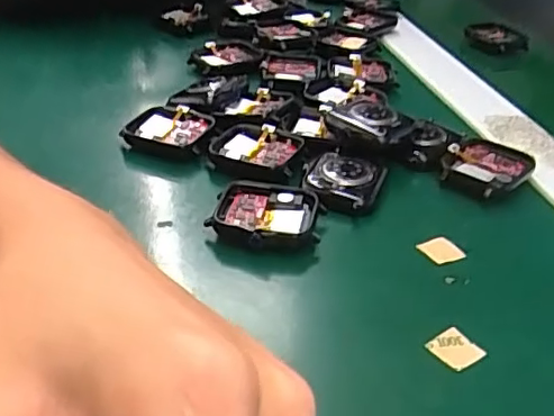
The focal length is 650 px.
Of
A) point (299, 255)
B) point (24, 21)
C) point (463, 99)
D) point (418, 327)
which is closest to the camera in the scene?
point (418, 327)

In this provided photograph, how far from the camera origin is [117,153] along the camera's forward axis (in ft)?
1.17

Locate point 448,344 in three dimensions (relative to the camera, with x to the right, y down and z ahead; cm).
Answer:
(6.1, 4.8, 23.5)

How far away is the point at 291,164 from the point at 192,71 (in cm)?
15.1

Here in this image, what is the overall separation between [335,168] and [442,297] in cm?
9.0

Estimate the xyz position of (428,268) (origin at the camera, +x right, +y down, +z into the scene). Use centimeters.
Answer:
(6.2, 2.5, 27.3)

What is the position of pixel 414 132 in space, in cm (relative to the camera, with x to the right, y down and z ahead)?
(7.0, -3.9, 33.9)

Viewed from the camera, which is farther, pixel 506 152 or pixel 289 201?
pixel 506 152

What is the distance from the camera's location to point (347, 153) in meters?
0.33

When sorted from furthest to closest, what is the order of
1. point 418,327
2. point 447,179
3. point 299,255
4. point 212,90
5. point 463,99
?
point 463,99, point 212,90, point 447,179, point 299,255, point 418,327

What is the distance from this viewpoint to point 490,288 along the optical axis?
0.859ft

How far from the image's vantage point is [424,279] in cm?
26.7

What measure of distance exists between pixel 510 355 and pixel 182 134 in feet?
0.66

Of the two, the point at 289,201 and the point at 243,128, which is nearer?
the point at 289,201

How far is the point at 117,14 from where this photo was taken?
1.591 feet

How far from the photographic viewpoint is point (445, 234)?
0.29 metres

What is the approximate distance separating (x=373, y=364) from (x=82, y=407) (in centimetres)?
12.3

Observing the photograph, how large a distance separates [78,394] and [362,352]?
0.13 metres

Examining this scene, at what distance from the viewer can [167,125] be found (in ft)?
1.17

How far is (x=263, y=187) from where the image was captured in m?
0.30

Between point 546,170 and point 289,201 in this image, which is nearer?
point 289,201

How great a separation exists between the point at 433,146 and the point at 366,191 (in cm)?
6.3

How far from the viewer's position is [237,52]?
1.451 feet
